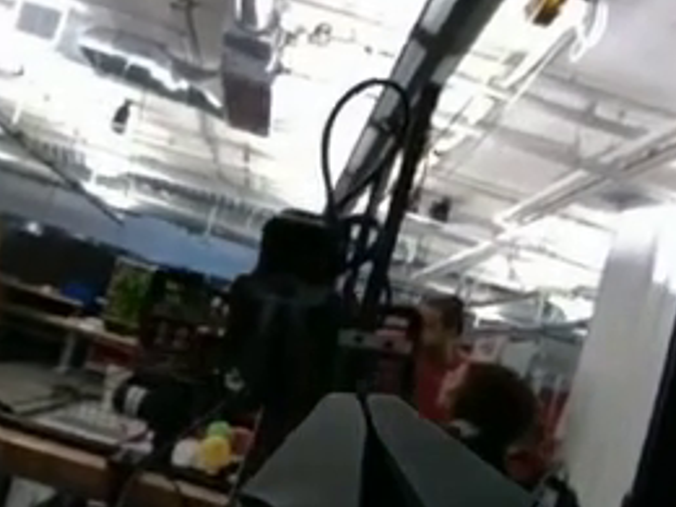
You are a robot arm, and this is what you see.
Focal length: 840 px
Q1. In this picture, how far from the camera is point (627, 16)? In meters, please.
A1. 3.852

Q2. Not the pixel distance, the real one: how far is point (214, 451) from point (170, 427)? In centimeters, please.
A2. 17.5

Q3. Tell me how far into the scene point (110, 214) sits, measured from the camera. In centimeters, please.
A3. 583.0

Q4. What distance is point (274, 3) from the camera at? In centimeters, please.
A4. 445.7

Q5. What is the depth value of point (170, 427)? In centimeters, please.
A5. 182.7

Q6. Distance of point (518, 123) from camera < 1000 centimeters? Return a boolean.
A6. true

